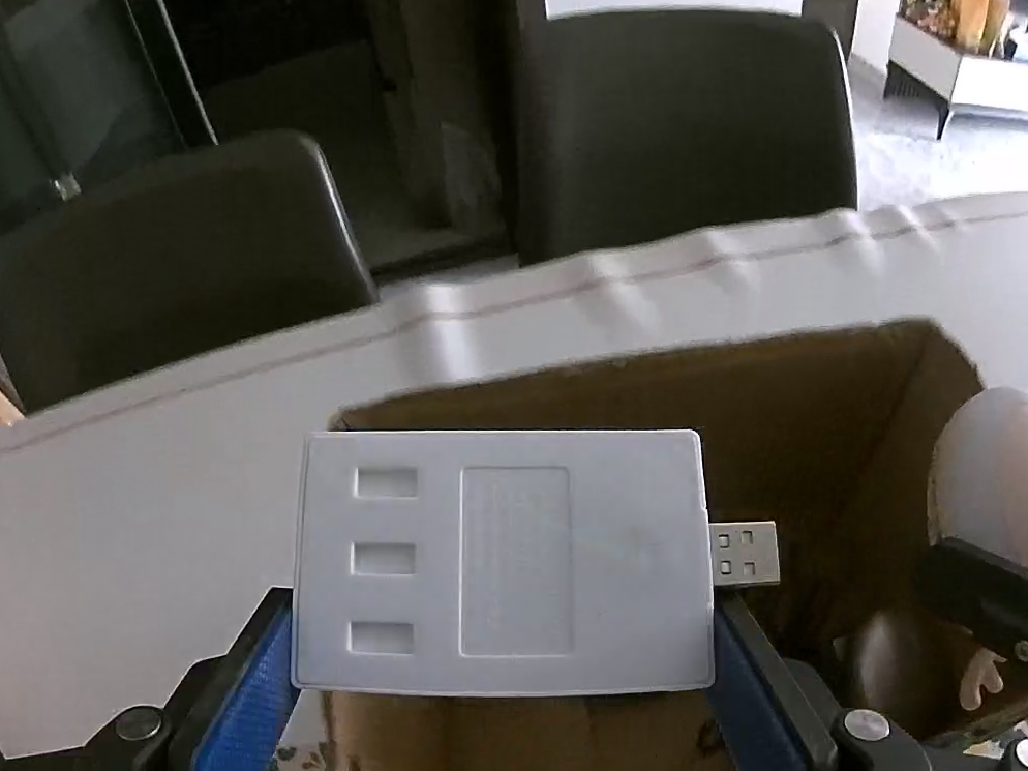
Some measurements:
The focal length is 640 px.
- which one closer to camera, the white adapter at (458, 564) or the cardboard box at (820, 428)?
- That would be the white adapter.
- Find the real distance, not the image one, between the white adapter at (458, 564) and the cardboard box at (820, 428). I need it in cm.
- About 20.0 centimeters, straight-line.
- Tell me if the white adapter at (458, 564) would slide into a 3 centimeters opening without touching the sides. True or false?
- false
